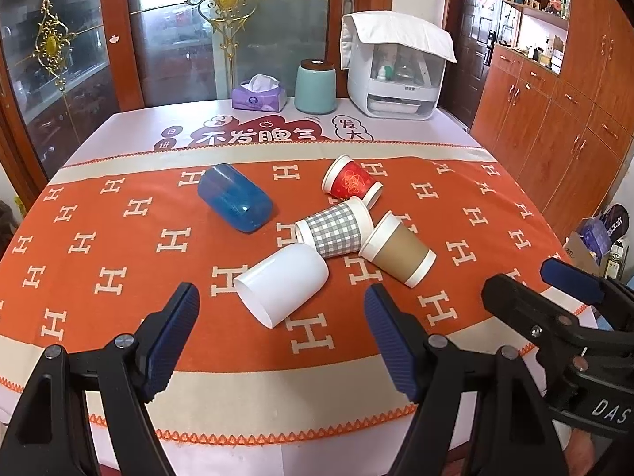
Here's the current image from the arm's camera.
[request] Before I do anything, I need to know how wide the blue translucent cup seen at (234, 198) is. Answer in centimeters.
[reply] 6.8 centimeters
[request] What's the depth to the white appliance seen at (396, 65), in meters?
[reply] 0.617 meters
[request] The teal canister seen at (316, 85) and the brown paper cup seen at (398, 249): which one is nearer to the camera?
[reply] the brown paper cup
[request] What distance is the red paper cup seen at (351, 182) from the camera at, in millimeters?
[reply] 400 millimeters
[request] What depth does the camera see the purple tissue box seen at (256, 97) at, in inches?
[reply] 27.1 inches
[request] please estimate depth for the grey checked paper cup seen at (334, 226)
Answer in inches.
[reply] 12.8 inches
